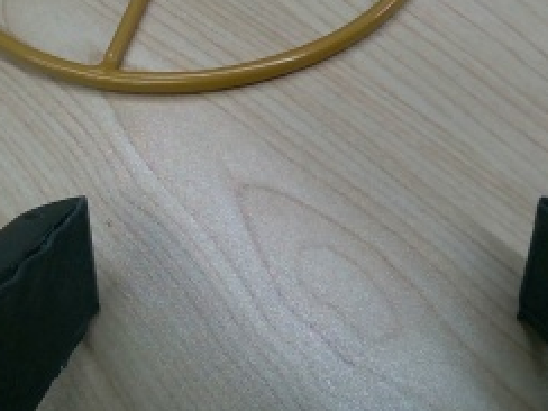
How much further from the lens than the point at column 320, row 385 is the point at column 194, row 43?
36 mm
How much further from the lens than the point at column 400, row 216 is the point at column 167, row 1?
28 mm
Find the real distance, not the image one, between the point at column 535, row 41 and the point at column 194, row 43.
92 mm
Say the depth of the point at column 535, row 41.
131 mm
